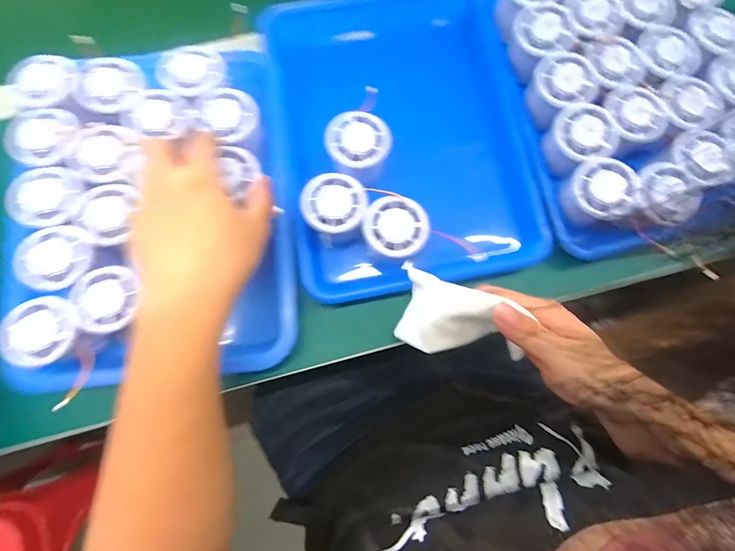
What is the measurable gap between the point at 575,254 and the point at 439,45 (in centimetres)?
27.2

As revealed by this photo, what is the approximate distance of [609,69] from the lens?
14.18 inches

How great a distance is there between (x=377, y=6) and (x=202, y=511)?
50.3cm

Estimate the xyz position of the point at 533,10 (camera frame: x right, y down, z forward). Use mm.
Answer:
(165, -264, 367)

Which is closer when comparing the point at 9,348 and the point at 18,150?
the point at 9,348

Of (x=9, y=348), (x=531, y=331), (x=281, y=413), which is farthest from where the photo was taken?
(x=281, y=413)

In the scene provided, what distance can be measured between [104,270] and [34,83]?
0.199 meters

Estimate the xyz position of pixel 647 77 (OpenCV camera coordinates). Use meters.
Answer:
(0.280, -0.199, 0.370)

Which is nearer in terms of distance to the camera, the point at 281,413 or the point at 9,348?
the point at 9,348

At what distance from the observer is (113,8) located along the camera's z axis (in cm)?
134.6

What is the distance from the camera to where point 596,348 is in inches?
10.85

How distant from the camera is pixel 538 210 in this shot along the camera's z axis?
0.376m

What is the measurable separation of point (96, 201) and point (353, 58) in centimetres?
31.2

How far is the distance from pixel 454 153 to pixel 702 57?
0.253 m

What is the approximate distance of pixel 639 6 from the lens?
37.1 cm

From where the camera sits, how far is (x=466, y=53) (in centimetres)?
41.1

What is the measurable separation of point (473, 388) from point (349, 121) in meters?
0.325

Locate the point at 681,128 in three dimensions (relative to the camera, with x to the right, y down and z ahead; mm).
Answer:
(304, -143, 358)

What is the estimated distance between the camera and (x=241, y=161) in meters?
0.342

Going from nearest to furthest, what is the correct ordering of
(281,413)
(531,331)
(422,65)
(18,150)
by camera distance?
1. (531,331)
2. (18,150)
3. (422,65)
4. (281,413)

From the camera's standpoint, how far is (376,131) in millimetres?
350

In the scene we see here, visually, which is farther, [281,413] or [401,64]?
[281,413]

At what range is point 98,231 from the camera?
0.332 m
